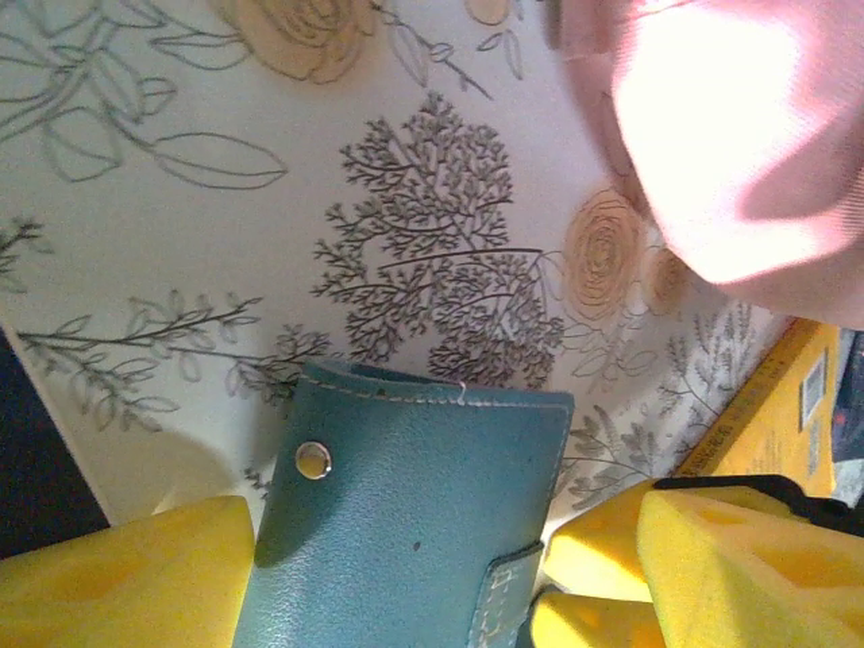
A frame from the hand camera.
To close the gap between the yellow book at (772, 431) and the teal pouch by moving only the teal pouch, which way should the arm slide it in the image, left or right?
right
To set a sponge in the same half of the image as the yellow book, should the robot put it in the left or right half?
right
